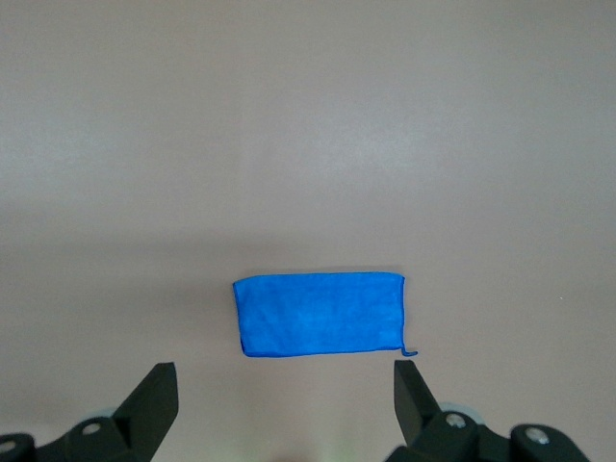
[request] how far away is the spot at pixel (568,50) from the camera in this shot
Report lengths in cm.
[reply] Depth: 60.0 centimetres.
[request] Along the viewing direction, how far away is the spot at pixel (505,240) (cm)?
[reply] Close to 64.2 centimetres.
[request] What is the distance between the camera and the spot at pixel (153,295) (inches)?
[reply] The spot at pixel (153,295) sits about 26.1 inches away.
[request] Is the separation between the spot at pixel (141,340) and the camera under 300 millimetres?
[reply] No.
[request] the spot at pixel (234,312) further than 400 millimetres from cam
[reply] Yes.
